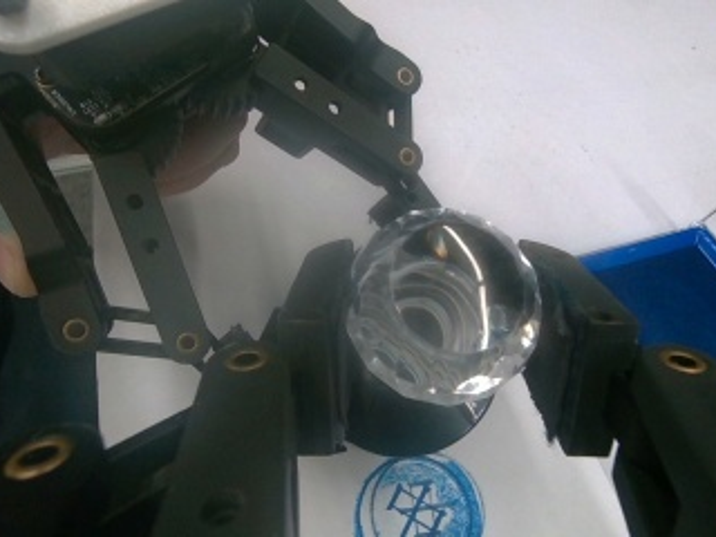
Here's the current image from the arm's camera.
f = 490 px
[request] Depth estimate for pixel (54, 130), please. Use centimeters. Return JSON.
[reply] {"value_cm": 12.0}
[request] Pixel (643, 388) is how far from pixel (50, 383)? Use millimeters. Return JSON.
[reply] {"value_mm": 249}
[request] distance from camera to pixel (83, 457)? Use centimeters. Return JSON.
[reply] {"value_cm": 5.9}
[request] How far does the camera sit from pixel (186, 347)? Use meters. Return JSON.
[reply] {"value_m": 0.115}
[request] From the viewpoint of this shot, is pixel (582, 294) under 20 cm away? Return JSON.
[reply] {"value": true}
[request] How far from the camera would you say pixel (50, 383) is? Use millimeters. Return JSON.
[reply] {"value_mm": 233}
